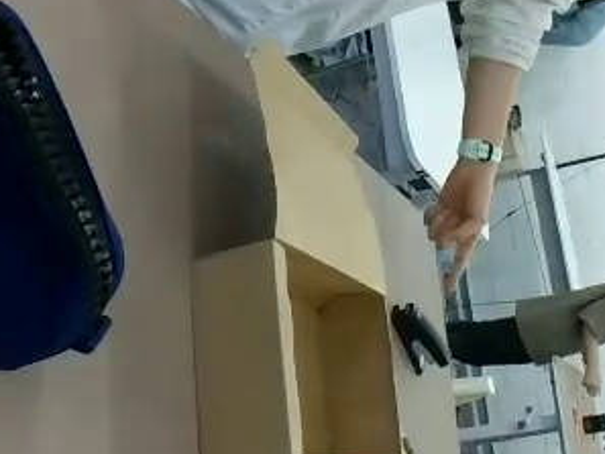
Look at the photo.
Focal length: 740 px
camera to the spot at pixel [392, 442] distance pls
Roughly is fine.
The depth is 0.74 m.
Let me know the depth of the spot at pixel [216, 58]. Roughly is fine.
Close to 0.75 m.
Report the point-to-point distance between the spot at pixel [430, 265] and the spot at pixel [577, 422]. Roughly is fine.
Looks like 1.67 m.
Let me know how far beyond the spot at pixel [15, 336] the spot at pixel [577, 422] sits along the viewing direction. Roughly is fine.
2.19 m more distance.
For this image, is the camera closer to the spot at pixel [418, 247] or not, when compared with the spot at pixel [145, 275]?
No.
